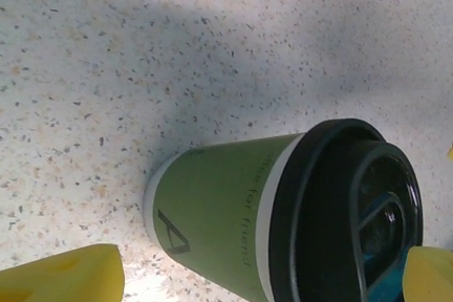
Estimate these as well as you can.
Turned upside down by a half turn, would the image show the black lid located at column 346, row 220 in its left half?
yes
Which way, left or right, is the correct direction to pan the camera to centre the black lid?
right
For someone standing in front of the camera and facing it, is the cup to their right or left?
left
